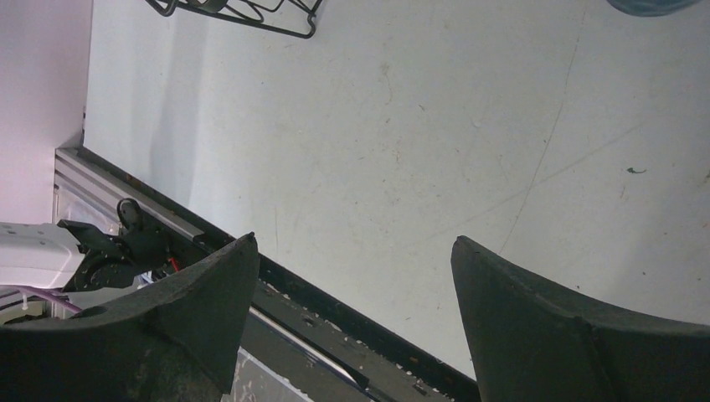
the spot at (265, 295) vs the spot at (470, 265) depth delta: 36 cm
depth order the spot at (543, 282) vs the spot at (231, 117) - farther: The spot at (231, 117)
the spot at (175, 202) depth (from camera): 55 cm
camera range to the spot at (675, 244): 29 cm
